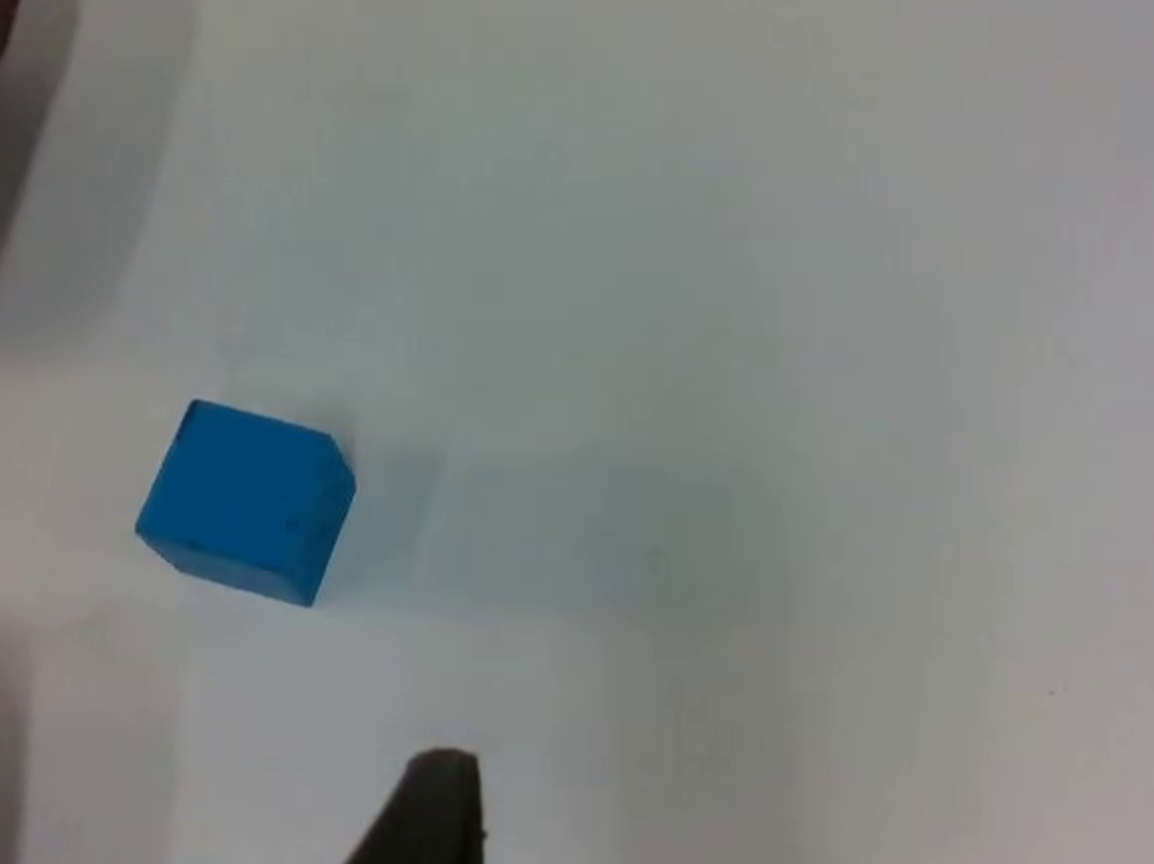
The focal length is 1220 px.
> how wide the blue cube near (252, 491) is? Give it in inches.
I'd put it at 2.5 in.
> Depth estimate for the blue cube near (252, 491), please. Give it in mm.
The depth is 392 mm.
